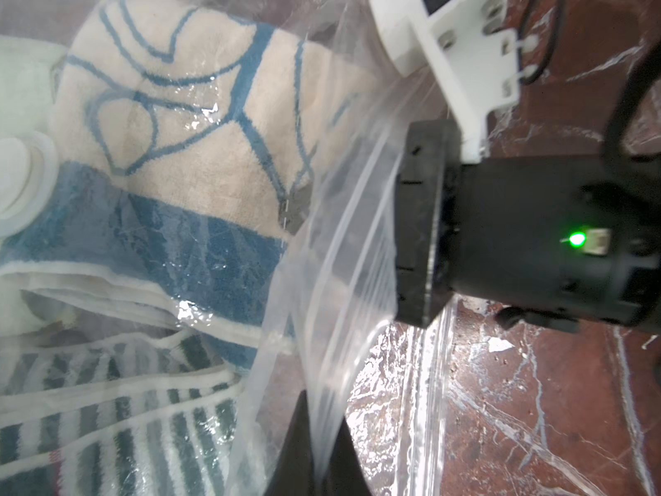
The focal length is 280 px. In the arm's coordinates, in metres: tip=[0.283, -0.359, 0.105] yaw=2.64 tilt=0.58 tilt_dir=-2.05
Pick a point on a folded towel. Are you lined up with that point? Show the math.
Folded towel: at (182, 141)
Going straight down, the gripper lands at: (322, 341)
Offset right in the picture ≈ -0.077 m
Offset up in the picture ≈ 0.112 m
Picture right, in the arm's axes = (cos(yaw), sin(yaw)) = (cos(2.64), sin(2.64)) = (-0.877, 0.481)
Picture up, in the arm's axes = (-sin(yaw), cos(yaw)) = (-0.481, -0.877)
Move = offset right · picture right + offset up · picture up = -0.077 · (-0.877, 0.481) + 0.112 · (-0.481, -0.877) = (0.014, -0.135) m
Goal = tip + move = (0.283, -0.359) + (0.014, -0.135) = (0.297, -0.494) m
Length of the move = √(0.014² + (-0.135)²) = 0.136 m
Lined up (within 0.02 m)? 0.136 ≥ 0.02, so no
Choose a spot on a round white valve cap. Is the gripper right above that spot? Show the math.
Round white valve cap: at (8, 184)
Going straight down, the gripper lands at: (322, 341)
Offset right in the picture ≈ -0.157 m
Offset up in the picture ≈ 0.085 m
Picture right, in the arm's axes = (cos(yaw), sin(yaw)) = (cos(2.64), sin(2.64)) = (-0.877, 0.481)
Picture up, in the arm's axes = (-sin(yaw), cos(yaw)) = (-0.481, -0.877)
Move = offset right · picture right + offset up · picture up = -0.157 · (-0.877, 0.481) + 0.085 · (-0.481, -0.877) = (0.097, -0.150) m
Goal = tip + move = (0.283, -0.359) + (0.097, -0.150) = (0.380, -0.509) m
Length of the move = √(0.097² + (-0.150)²) = 0.179 m
Lined up (within 0.02 m)? 0.179 ≥ 0.02, so no
